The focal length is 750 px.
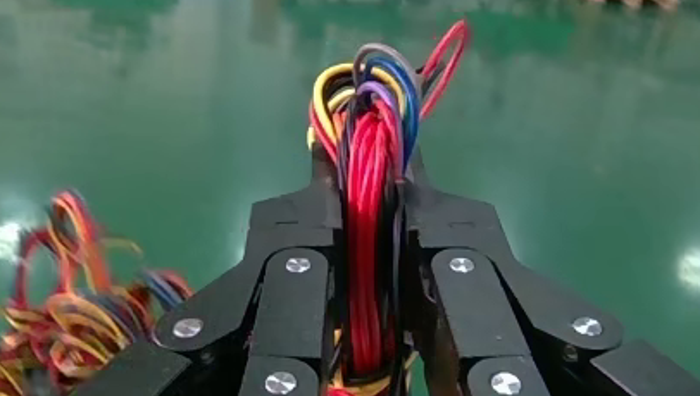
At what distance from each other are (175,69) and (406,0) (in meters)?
2.687

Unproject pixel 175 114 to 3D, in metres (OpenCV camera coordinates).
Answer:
(-0.850, -0.407, 3.595)

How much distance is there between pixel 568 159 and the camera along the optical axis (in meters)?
3.875

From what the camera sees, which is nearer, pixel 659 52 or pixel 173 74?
pixel 173 74

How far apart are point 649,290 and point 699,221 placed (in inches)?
29.69

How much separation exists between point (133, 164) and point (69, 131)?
0.393m

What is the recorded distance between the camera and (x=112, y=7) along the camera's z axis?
16.018ft

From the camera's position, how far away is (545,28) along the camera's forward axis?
5965 mm

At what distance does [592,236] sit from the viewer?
324.3 centimetres

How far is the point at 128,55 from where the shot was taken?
418.6 centimetres

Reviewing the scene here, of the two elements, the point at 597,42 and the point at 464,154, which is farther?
the point at 597,42

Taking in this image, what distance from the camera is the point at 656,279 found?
3008mm

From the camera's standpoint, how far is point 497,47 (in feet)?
17.511

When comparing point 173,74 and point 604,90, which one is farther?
point 604,90

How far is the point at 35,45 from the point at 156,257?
214.2 cm

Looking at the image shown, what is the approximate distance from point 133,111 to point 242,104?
0.558 meters

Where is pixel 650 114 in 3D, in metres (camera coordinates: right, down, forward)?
(1.808, -0.509, 4.584)

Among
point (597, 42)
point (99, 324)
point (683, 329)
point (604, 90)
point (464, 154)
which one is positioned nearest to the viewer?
point (99, 324)

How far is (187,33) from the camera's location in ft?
15.428

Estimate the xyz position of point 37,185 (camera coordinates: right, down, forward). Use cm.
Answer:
(-120.3, -5.0, 283.4)

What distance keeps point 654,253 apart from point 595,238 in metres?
0.238

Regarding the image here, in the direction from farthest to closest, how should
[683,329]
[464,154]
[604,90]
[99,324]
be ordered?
[604,90]
[464,154]
[683,329]
[99,324]

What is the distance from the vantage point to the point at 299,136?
3.576 metres
